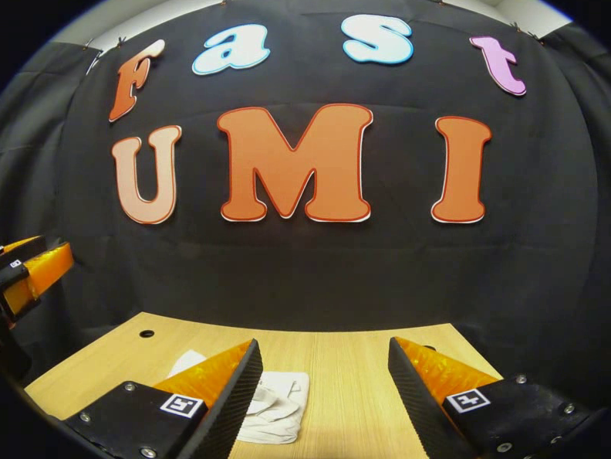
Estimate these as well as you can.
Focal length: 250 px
The scene depth at the point at (x=483, y=170) is 492 millimetres.
The image puts the point at (x=343, y=113) at a depth of 491 millimetres.
The range from the camera to the point at (x=473, y=138) is 474 millimetres.
Ranking the point at (x=450, y=394) and the point at (x=184, y=138) by depth, the farther comes out as the point at (x=184, y=138).
The distance from the camera to the point at (x=290, y=226) comes out to 577 millimetres.
